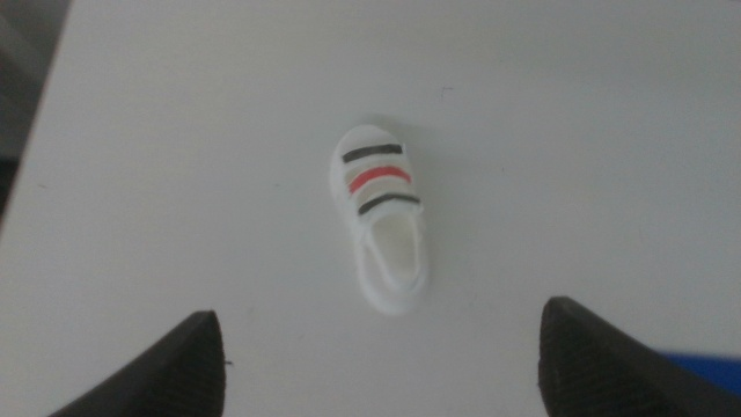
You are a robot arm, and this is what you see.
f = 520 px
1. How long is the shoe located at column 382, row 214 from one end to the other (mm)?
137 millimeters
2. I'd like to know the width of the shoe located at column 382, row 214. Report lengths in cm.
4.9 centimeters
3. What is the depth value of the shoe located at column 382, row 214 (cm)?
32.0 centimeters
